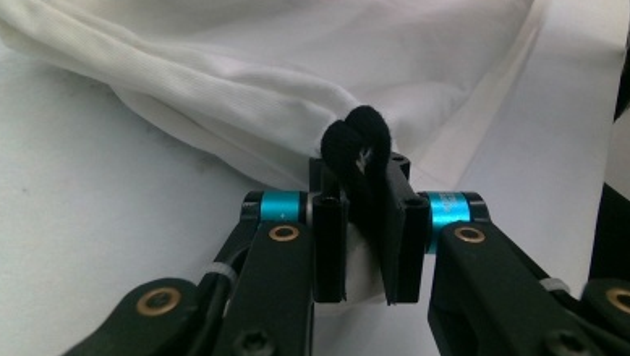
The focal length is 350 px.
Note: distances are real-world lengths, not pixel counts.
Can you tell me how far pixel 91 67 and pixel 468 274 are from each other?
0.120 m

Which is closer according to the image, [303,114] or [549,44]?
[303,114]

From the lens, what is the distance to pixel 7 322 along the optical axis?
93 millimetres

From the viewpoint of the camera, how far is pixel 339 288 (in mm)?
84

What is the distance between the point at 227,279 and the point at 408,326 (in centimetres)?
6.4

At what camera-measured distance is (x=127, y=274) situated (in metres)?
0.105

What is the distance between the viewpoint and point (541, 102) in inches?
7.58

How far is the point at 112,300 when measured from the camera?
100 millimetres

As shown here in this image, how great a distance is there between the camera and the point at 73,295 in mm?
99

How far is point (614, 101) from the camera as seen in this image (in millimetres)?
211

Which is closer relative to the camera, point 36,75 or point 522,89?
point 36,75

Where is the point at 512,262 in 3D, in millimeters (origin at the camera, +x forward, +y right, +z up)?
(64, 37, -16)

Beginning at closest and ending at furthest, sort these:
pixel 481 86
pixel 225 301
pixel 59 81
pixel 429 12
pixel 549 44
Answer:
pixel 225 301 < pixel 59 81 < pixel 481 86 < pixel 429 12 < pixel 549 44

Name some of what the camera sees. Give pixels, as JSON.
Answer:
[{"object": "white cloth", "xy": [306, 62]}]

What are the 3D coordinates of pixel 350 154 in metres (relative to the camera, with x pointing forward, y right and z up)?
(0.086, 0.009, 0.006)

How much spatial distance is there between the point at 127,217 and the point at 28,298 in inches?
1.24

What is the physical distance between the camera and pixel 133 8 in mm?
138

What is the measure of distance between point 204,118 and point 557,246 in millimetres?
143
